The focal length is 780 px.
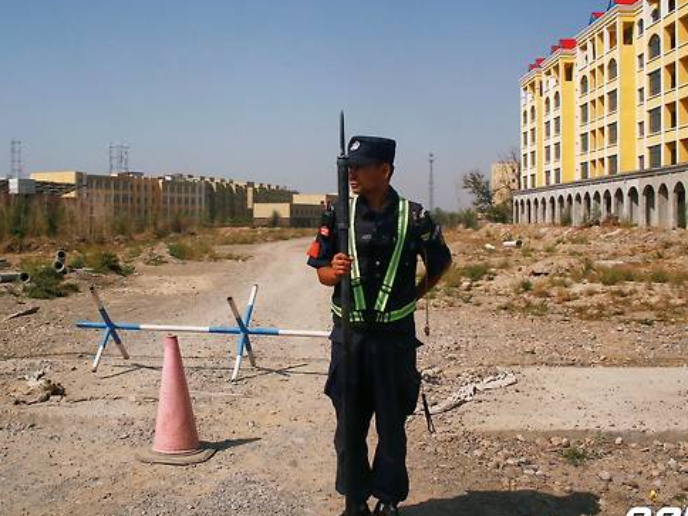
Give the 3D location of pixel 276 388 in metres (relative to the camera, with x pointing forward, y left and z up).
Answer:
(8.16, 0.70, -1.36)

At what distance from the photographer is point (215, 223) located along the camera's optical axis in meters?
73.3

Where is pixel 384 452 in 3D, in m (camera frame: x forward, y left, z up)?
(4.24, -0.22, -1.05)

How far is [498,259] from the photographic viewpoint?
2945 centimetres

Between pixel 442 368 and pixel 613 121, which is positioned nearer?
pixel 442 368

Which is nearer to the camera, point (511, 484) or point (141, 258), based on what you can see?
point (511, 484)

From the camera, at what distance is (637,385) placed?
7807 mm

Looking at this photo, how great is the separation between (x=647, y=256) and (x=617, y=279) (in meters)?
11.0

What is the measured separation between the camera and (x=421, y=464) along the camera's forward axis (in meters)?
5.59

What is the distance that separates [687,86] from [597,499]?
41901 millimetres

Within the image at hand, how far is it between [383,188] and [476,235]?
184ft

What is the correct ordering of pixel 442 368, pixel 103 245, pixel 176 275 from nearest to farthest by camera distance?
pixel 442 368, pixel 176 275, pixel 103 245

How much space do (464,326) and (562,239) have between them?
31.8 metres

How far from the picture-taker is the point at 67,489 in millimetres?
5118

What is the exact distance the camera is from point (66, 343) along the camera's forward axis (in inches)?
457

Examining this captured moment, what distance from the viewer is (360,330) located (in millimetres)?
4151

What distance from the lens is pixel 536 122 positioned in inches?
2814

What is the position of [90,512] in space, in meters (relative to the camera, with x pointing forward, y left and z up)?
(4.69, 1.51, -1.52)

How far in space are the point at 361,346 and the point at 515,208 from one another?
73.4m

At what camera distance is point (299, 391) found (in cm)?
802

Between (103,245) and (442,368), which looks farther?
(103,245)

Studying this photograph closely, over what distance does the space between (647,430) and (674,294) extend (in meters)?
11.9

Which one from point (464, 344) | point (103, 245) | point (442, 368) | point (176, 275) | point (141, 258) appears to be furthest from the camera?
point (103, 245)
